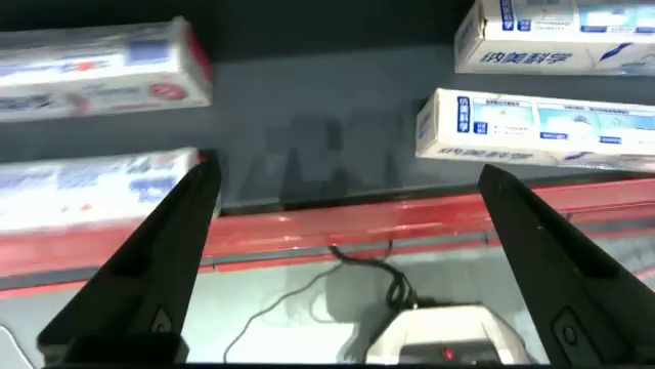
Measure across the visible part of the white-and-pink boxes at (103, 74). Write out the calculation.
True span ≈ 6.8 cm
Endpoints: (100, 27), (107, 113)
Span in the image = √((107 - 100)² + (113 - 27)²) = 86 px
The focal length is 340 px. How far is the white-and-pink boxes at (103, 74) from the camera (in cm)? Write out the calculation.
Distance = focal length × true span / span in the image = 340 × 6.8 / 86 = 26.9 cm
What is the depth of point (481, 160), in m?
0.276
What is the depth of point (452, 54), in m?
0.307
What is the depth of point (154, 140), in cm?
29.3
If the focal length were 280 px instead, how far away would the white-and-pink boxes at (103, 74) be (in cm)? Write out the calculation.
Distance = focal length × true span / span in the image = 280 × 6.8 / 86 = 22.1 cm
